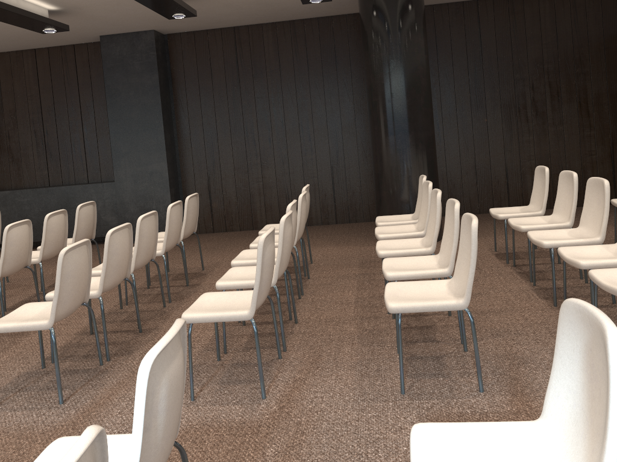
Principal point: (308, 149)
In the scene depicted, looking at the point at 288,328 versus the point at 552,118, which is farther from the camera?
the point at 552,118

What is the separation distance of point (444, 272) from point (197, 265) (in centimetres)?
356

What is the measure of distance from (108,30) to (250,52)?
6.79 feet

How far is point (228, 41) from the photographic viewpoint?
8094mm

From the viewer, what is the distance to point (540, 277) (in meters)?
4.63

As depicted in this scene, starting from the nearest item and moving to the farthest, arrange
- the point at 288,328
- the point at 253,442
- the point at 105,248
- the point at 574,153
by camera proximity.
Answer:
the point at 253,442
the point at 105,248
the point at 288,328
the point at 574,153

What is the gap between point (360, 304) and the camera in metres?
4.33

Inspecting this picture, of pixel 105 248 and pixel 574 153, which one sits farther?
pixel 574 153

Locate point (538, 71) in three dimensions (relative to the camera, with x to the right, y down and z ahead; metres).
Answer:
(3.34, -1.13, 7.68)

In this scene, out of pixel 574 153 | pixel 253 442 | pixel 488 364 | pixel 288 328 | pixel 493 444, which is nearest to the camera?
pixel 493 444

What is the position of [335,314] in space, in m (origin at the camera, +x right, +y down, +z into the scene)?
(0.22, 1.30, 4.14)

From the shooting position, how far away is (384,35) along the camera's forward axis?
6164mm

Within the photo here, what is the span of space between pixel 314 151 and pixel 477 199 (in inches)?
99.7

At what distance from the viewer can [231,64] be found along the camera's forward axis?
8106 mm

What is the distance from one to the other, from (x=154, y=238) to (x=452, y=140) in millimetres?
4891

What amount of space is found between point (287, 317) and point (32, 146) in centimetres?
620

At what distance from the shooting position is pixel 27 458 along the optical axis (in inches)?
100

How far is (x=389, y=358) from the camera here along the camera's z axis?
3285 millimetres

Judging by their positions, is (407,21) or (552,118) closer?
(407,21)

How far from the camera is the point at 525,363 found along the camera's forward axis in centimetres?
306

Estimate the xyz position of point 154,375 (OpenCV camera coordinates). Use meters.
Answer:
(-0.43, 0.63, 1.47)

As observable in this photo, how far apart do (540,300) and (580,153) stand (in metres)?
4.36

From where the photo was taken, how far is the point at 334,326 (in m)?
3.91
